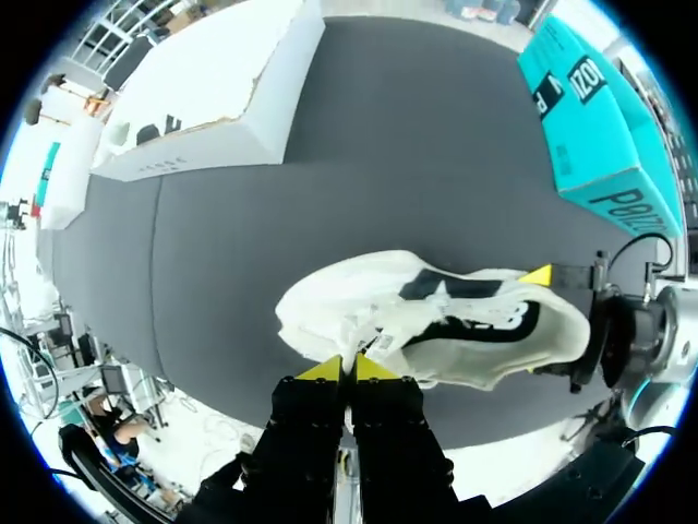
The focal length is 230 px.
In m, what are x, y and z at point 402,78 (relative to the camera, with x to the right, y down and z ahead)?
(0.069, -0.252, 0.222)

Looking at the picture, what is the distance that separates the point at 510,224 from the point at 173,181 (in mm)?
465

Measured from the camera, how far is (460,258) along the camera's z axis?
0.23 m

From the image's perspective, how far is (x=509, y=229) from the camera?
0.731ft

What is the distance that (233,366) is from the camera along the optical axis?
0.845 feet

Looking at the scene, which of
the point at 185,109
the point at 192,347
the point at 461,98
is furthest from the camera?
the point at 192,347

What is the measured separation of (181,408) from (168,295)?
1.72 metres

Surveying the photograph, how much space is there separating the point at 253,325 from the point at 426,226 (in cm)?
22.7

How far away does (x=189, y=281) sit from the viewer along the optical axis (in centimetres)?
25.7

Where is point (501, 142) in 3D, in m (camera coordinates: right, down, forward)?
(0.193, -0.162, 0.217)

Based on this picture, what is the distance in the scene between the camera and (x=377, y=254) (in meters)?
0.23

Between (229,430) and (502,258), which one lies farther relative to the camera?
(229,430)

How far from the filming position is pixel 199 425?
115.7 centimetres

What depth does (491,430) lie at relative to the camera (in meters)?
0.23

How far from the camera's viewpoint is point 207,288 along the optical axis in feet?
0.84

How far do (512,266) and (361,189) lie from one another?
7.77 inches

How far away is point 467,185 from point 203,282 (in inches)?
13.51

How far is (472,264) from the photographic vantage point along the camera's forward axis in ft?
0.75

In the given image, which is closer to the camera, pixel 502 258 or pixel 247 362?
pixel 502 258

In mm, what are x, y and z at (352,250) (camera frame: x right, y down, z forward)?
(2, -19, 238)

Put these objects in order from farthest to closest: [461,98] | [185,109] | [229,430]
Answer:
[229,430], [461,98], [185,109]

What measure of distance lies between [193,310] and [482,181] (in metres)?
0.40
